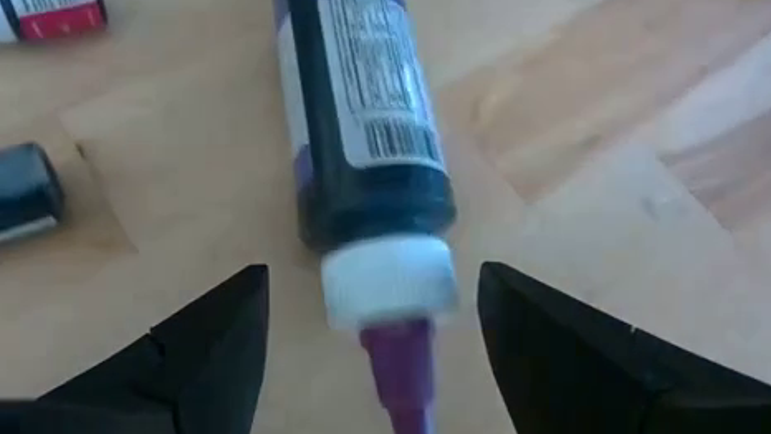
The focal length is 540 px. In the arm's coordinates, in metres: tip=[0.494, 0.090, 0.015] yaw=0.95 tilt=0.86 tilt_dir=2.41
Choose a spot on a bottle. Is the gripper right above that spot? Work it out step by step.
Bottle: pixel (376, 201)
Going straight down, the gripper lands at: (386, 293)
Offset right in the image: about -0.003 m
Offset up in the image: about 0.015 m
Image right, in the arm's axes = (cos(yaw), sin(yaw)) = (cos(0.95), sin(0.95)) = (0.582, 0.813)
Image up, in the arm's axes = (-sin(yaw), cos(yaw)) = (-0.813, 0.582)
Move = offset right * image right + offset up * image up = -0.003 * (0.582, 0.813) + 0.015 * (-0.813, 0.582) = (-0.014, 0.006) m
New position = tip + move = (0.494, 0.090) + (-0.014, 0.006) = (0.480, 0.096) m
Length of the move = sqrt((-0.014)^2 + 0.006^2) = 0.015 m
Lined up (within 0.02 m)? 0.015 < 0.02, so yes
